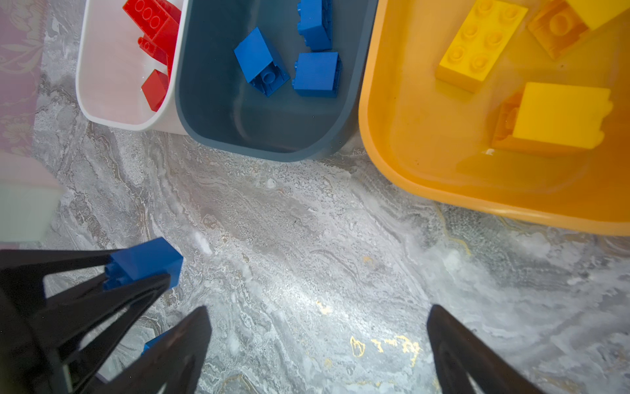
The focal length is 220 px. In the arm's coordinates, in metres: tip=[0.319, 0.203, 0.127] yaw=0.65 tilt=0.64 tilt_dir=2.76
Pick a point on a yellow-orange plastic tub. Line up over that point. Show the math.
Yellow-orange plastic tub: pixel (427, 125)
Going straight down, the gripper lands at: (359, 260)
Gap right in the picture ≈ 0.058 m
Gap up in the picture ≈ 0.106 m
Picture right, in the arm's axes = (cos(yaw), sin(yaw)) = (cos(0.65), sin(0.65)) = (0.796, 0.605)
Picture up, in the arm's axes = (-sin(yaw), cos(yaw)) = (-0.605, 0.796)
Move = gap right × picture right + gap up × picture up = 0.058 × (0.796, 0.605) + 0.106 × (-0.605, 0.796) = (-0.018, 0.119) m
Target = tip + move = (0.319, 0.203) + (-0.018, 0.119) = (0.301, 0.322) m
Distance to move = √((-0.018)² + 0.119²) = 0.120 m
Already lined up (within 0.02 m)? 0.120 ≥ 0.02, so no
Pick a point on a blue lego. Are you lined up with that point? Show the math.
Blue lego: pixel (261, 63)
Going straight down, the gripper lands at: (359, 260)
Gap right in the picture ≈ -0.079 m
Gap up in the picture ≈ 0.167 m
Picture right, in the arm's axes = (cos(yaw), sin(yaw)) = (cos(0.65), sin(0.65)) = (0.796, 0.605)
Picture up, in the arm's axes = (-sin(yaw), cos(yaw)) = (-0.605, 0.796)
Move = gap right × picture right + gap up × picture up = -0.079 × (0.796, 0.605) + 0.167 × (-0.605, 0.796) = (-0.164, 0.085) m
Target = tip + move = (0.319, 0.203) + (-0.164, 0.085) = (0.155, 0.288) m
Distance to move = √((-0.164)² + 0.085²) = 0.185 m
Lined up (within 0.02 m)? 0.185 ≥ 0.02, so no
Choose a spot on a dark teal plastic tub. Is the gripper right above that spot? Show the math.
Dark teal plastic tub: pixel (285, 126)
Going straight down, the gripper lands at: (359, 260)
Gap right in the picture ≈ -0.072 m
Gap up in the picture ≈ 0.122 m
Picture right, in the arm's axes = (cos(yaw), sin(yaw)) = (cos(0.65), sin(0.65)) = (0.796, 0.605)
Picture up, in the arm's axes = (-sin(yaw), cos(yaw)) = (-0.605, 0.796)
Move = gap right × picture right + gap up × picture up = -0.072 × (0.796, 0.605) + 0.122 × (-0.605, 0.796) = (-0.131, 0.054) m
Target = tip + move = (0.319, 0.203) + (-0.131, 0.054) = (0.188, 0.257) m
Distance to move = √((-0.131)² + 0.054²) = 0.142 m
Lined up (within 0.02 m)? 0.142 ≥ 0.02, so no
